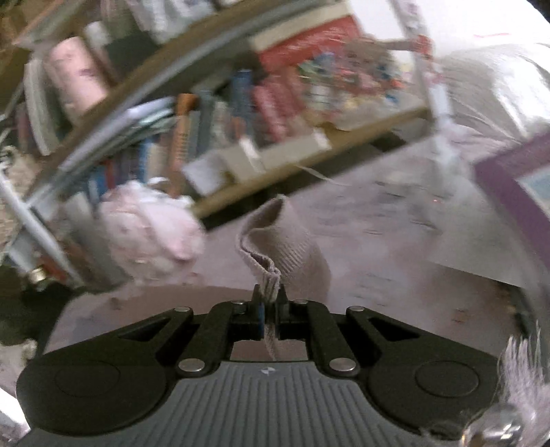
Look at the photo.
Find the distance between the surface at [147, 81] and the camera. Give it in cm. Approx. 38.3 cm.
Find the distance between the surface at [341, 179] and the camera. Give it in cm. Approx. 39.6 cm.
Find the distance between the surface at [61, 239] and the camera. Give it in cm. Approx. 49.2 cm.
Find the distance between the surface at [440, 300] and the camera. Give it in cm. Approx. 18.1 cm.
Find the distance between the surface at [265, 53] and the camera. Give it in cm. Approx. 38.2 cm.
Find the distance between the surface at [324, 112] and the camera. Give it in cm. Approx. 40.8 cm.
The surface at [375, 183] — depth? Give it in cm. Approx. 34.5 cm.
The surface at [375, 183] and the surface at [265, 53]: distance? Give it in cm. Approx. 29.7 cm.
